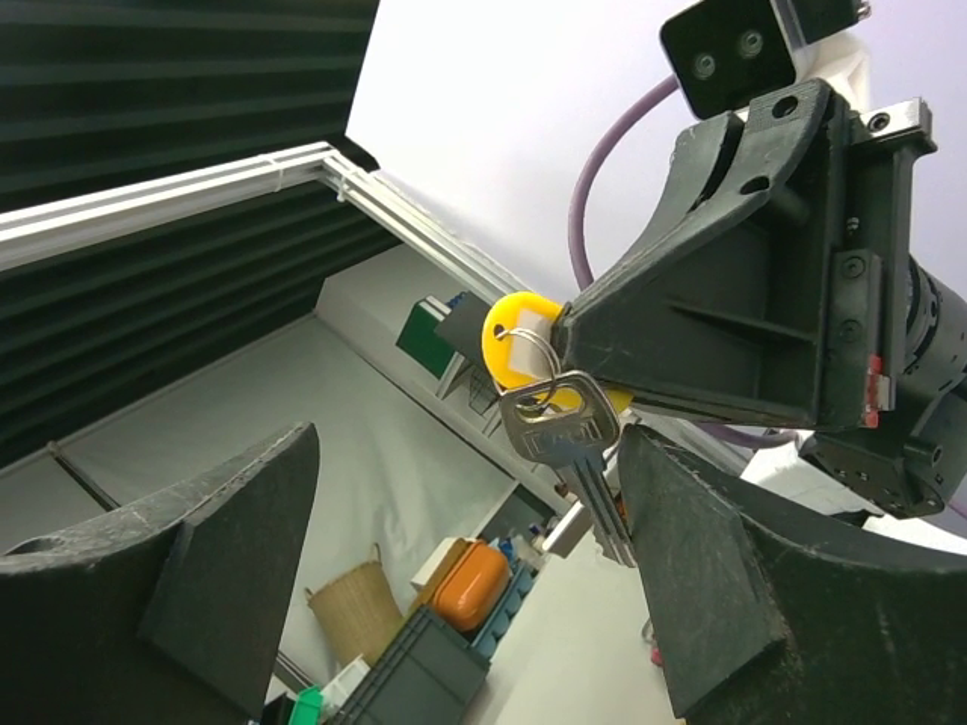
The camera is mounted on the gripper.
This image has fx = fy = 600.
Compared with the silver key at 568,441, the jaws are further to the left in the image.
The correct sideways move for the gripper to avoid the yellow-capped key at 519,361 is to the left.
